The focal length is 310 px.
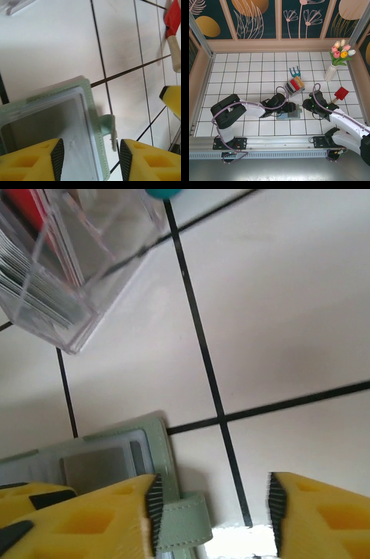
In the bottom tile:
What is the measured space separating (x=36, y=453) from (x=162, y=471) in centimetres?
10.5

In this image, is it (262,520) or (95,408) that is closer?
(262,520)

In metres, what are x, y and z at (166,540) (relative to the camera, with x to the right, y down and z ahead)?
(-0.009, 0.082, 0.150)

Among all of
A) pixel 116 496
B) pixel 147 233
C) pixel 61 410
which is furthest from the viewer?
pixel 61 410

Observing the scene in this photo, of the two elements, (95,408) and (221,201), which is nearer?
(221,201)

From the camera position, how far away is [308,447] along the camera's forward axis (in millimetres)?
128

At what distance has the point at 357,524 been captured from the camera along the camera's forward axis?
68 millimetres

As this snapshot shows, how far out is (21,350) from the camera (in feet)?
0.724

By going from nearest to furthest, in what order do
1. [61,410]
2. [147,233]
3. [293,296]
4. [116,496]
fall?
[116,496] → [293,296] → [147,233] → [61,410]

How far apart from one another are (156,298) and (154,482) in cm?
10.4

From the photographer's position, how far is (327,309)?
125 millimetres

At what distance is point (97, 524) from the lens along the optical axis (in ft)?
0.244

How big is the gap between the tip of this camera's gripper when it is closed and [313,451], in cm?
5.8

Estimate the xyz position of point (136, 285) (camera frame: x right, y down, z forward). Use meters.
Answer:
(-0.027, -0.049, 0.172)

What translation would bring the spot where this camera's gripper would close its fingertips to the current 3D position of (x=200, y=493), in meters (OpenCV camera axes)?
(-0.002, 0.025, 0.059)

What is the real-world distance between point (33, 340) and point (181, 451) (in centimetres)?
13.2

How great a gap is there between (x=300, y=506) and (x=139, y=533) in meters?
0.040

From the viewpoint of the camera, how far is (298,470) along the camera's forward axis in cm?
13.0

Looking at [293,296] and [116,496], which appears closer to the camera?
[116,496]

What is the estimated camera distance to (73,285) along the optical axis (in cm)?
16.1

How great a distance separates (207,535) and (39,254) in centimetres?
14.8

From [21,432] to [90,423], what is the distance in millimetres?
66

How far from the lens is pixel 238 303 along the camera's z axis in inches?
5.67

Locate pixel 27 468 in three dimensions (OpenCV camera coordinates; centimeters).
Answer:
(-10.7, 6.5, 21.3)

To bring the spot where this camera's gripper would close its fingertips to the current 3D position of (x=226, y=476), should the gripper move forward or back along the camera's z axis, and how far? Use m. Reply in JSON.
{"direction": "forward", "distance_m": 0.054}

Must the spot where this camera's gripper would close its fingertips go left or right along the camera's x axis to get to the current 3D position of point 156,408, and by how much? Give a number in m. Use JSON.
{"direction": "left", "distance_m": 0.025}

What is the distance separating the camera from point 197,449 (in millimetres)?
154
